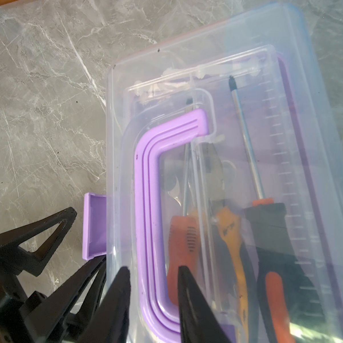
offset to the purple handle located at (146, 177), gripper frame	Left 0 cm, up 2 cm and forward 5 cm
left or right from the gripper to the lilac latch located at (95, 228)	Left
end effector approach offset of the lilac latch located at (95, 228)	7 cm
